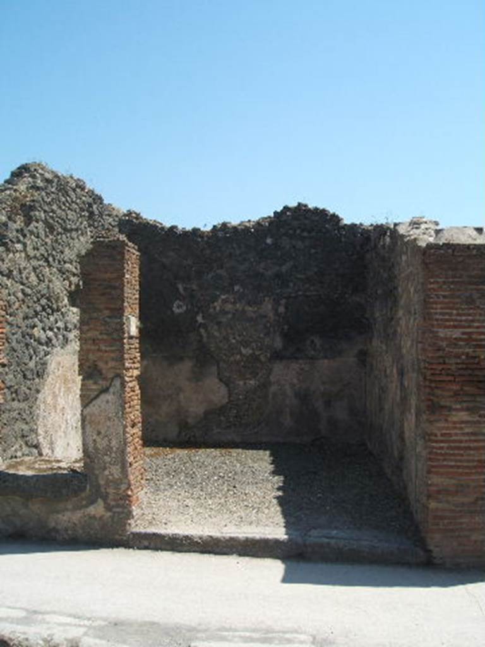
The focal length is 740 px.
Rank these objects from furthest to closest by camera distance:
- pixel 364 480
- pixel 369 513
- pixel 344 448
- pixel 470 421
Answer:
pixel 344 448
pixel 364 480
pixel 369 513
pixel 470 421

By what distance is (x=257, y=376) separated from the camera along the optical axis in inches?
419

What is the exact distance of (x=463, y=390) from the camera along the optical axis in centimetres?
538

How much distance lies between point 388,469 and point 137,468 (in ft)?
10.1

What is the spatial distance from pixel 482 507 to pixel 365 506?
1.45 metres

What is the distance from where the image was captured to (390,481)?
7672 mm

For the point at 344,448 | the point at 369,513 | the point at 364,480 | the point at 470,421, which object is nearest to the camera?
the point at 470,421

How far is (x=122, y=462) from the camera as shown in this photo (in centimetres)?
585

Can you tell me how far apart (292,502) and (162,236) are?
5334mm

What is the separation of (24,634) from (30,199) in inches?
195

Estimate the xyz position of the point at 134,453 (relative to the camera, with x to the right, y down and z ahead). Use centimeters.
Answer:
(-88, 105, 604)

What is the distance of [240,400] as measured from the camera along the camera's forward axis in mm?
10648

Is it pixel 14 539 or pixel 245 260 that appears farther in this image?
pixel 245 260

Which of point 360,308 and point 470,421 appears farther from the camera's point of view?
point 360,308

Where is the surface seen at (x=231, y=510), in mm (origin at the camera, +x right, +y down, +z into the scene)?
(-97, 1631, 6496)

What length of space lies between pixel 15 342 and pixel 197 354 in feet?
11.9

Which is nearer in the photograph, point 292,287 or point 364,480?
point 364,480

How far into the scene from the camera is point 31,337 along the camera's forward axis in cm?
796

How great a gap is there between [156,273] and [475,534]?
6.64 meters

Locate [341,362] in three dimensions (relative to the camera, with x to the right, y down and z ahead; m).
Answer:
(1.40, 0.55, 10.50)

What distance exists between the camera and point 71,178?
29.8ft

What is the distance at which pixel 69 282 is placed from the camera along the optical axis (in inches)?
351

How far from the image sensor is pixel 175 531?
5730mm
